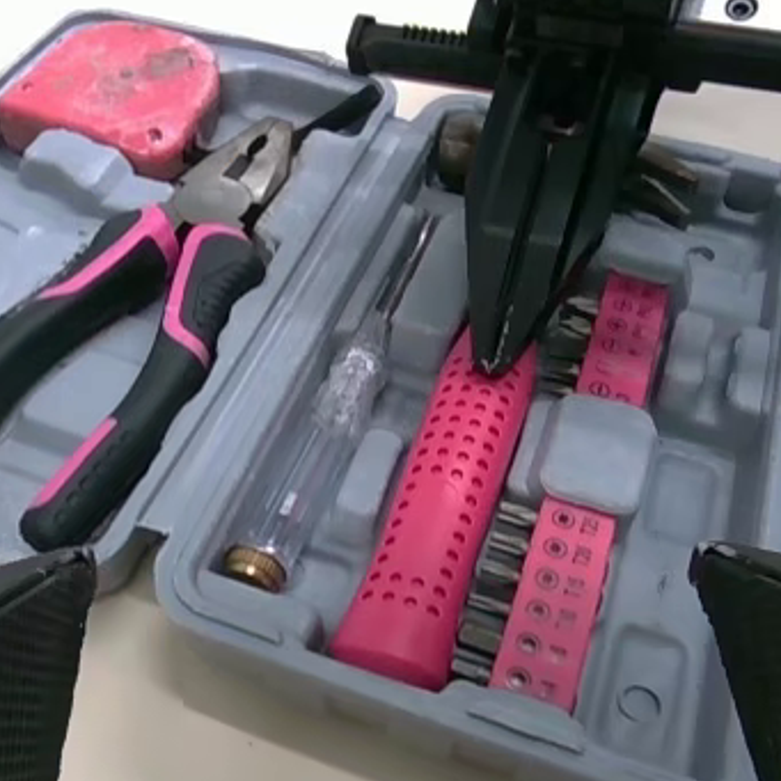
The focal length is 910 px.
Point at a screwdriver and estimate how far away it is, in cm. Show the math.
Pixel: (280, 521)
Edges: (318, 388), (369, 415)
Size in pixels = sqrt((369 - 318)**2 + (415 - 388)**2) = 58 px
Physical size ~ 1.3 cm
Distance = focal length * physical size / size in pixels = 910 * 1.3 / 58 = 20.4 cm
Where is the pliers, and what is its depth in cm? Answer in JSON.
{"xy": [188, 246], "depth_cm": 23.4}
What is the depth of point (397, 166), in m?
0.26
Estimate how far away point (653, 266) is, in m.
0.23
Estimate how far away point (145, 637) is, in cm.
18.4
